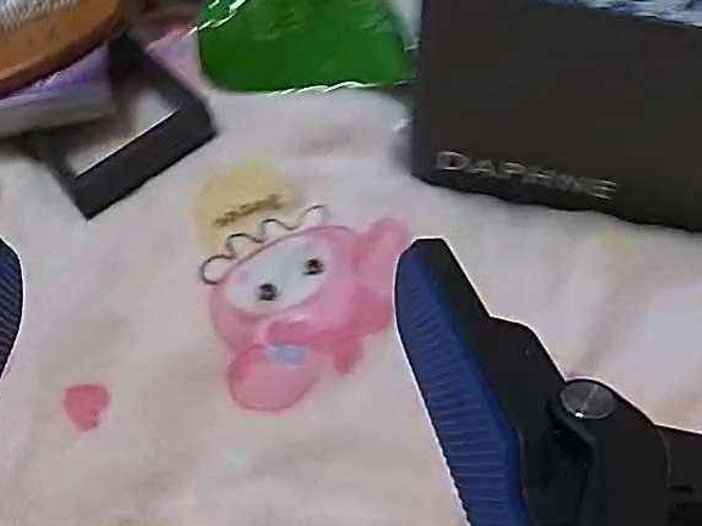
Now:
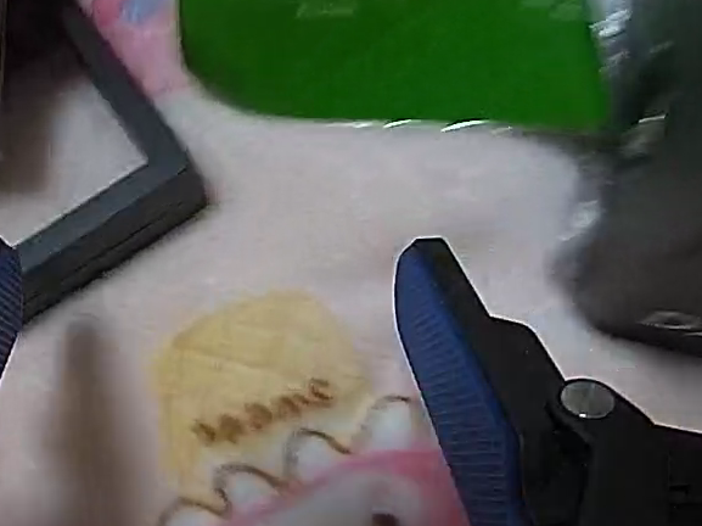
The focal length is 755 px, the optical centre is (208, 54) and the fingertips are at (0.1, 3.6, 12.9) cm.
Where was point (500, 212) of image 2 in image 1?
[362, 123]
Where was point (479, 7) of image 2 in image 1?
[339, 30]
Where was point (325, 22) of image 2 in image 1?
[266, 42]
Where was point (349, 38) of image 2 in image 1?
[280, 49]
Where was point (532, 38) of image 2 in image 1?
[366, 41]
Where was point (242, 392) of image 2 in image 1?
[238, 201]
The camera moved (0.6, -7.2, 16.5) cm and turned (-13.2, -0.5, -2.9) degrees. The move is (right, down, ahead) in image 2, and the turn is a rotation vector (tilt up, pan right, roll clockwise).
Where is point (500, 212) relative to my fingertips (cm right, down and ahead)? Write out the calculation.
Match in image 1: (362, 123)
Lens distortion: noticeable, but triangulation still works here
Corrected for the turn = (362, 123) rotated by (13.2, 0.5, 2.9) degrees = (370, -44)
Disparity in y = -44 - 212 = -256 px
Pixels from centre = -44 - 54 = -98 px
Depth = (focal length × move down - pixels from centre × move ahead) / disparity = (755 × (-7.2) - (-98) × 16.5) / (-256) = (-5436 - (-1617)) / (-256) = -3819 / (-256) = 14.9 cm
Right of the camera ≈ 6.2 cm
Down from the camera ≈ 3.4 cm
Offset = (right, down, depth) - fingertips = (6.2, 3.4, 14.9) - (0.1, 3.6, 12.9) = (6.1, -0.2, 2.0) cm
Would closing now pinch that exact spot? no
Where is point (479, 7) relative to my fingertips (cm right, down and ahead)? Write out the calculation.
Match in image 1: (339, 30)
Lens distortion: small
Corrected for the turn = (339, 30) rotated by (13.2, 0.5, 2.9) degrees = (356, -141)
Disparity in y = -141 - 7 = -148 px
Pixels from centre = -141 - 54 = -195 px
Depth = (focal length × move down - pixels from centre × move ahead) / disparity = (755 × (-7.2) - (-195) × 16.5) / (-148) = (-5436 - (-3217.5)) / (-148) = -2218.5 / (-148) = 15.0 cm
Right of the camera ≈ 5.7 cm
Down from the camera ≈ -1.0 cm
Offset = (right, down, depth) - fingertips = (5.7, -1.0, 15.0) - (0.1, 3.6, 12.9) = (5.6, -4.6, 2.1) cm
Would closing now pinch that exact spot? no
